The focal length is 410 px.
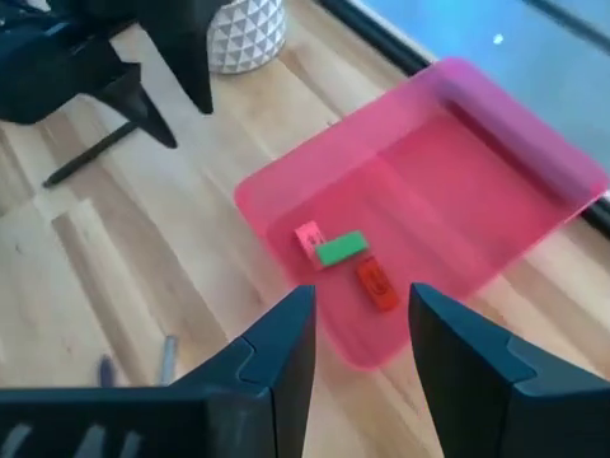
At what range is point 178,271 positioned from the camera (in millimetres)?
401

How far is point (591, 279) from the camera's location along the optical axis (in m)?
0.344

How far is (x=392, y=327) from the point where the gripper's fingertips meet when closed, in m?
0.256

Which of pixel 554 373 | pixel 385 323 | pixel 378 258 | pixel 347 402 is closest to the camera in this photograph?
pixel 554 373

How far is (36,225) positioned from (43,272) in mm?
60

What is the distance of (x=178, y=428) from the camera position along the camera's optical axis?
0.036 meters

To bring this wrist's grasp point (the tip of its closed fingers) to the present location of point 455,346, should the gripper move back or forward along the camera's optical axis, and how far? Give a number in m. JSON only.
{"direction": "back", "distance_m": 0.032}

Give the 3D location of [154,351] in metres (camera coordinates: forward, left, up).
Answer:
(0.368, 0.131, -0.107)

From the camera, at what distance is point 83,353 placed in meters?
0.376

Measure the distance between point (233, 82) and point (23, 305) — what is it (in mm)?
328

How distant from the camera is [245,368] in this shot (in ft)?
0.207

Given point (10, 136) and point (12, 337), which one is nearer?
point (12, 337)

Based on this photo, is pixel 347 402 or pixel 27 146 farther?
pixel 27 146

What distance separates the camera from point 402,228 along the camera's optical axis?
0.388 meters

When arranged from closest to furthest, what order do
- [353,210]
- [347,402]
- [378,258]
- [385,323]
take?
1. [347,402]
2. [385,323]
3. [378,258]
4. [353,210]

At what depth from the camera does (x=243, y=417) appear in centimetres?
4.2

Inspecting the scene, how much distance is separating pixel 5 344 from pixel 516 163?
0.512 meters

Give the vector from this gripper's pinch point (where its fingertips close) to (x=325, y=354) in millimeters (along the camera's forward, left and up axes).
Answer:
(239, -2, -86)

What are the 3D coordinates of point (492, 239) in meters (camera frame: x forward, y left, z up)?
(0.371, -0.173, -0.010)

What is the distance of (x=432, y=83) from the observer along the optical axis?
1.363 ft

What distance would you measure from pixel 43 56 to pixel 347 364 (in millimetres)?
291

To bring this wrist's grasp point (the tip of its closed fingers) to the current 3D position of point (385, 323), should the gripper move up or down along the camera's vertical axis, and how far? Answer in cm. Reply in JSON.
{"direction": "down", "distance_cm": 6.2}

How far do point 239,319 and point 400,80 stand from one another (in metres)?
0.322

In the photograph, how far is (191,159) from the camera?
0.463 metres

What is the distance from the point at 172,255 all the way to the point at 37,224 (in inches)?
6.33

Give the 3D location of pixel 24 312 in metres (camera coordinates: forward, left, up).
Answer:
(0.403, 0.265, -0.079)

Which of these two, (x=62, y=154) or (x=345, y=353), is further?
(x=62, y=154)
